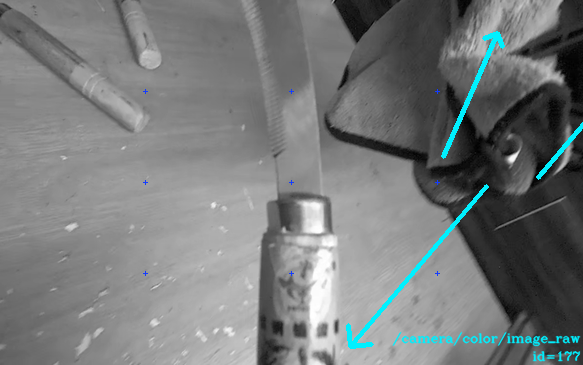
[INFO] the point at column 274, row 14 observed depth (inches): 3.0
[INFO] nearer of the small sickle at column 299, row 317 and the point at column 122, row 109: small sickle at column 299, row 317
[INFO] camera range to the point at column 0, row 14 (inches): 11.7
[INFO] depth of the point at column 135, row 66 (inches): 14.0
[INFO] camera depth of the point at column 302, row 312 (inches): 2.5
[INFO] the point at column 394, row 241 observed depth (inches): 18.1
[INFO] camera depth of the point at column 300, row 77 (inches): 3.0
